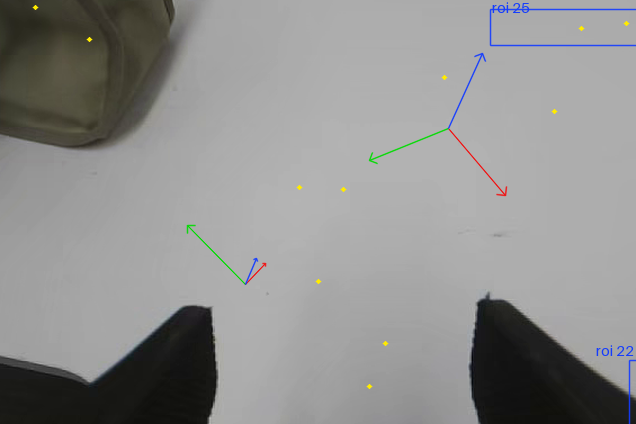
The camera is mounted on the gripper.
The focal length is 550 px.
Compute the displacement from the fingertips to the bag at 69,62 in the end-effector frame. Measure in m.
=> It needs 0.187 m to the left, 0.021 m up and 0.307 m forward.
